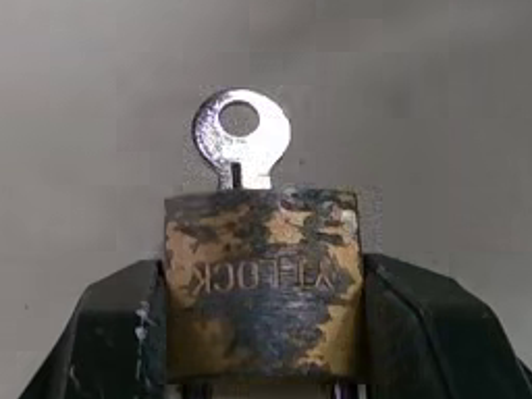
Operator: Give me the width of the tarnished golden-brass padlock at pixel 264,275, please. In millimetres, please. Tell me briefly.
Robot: The tarnished golden-brass padlock at pixel 264,275 is roughly 22 millimetres across.
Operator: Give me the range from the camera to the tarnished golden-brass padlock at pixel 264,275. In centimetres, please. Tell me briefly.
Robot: The tarnished golden-brass padlock at pixel 264,275 sits 9.2 centimetres from the camera.
